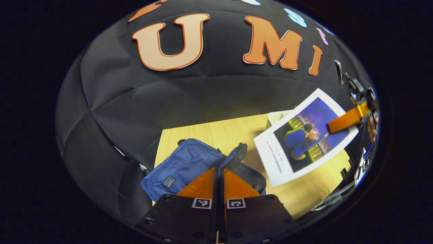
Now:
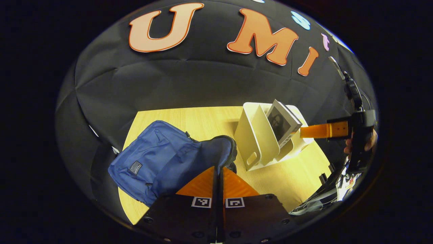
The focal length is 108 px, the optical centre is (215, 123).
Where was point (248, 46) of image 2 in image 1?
[262, 56]
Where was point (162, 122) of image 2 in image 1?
[195, 140]
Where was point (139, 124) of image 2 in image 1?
[166, 141]
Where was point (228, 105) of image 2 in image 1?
[250, 115]
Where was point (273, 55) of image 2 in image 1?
[285, 61]
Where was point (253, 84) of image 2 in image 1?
[271, 92]
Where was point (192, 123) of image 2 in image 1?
[219, 137]
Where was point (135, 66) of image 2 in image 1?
[155, 85]
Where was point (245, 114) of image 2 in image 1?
[270, 123]
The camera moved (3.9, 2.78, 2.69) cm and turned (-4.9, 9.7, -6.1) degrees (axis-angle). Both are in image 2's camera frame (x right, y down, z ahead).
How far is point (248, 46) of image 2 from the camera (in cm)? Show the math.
Same point in image 1: (262, 56)
Lens distortion: too large to triangulate
Depth by eye ≈ 34.2 cm
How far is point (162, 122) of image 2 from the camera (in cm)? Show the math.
Same point in image 1: (195, 140)
Lens distortion: too large to triangulate
Depth by eye ≈ 36.8 cm
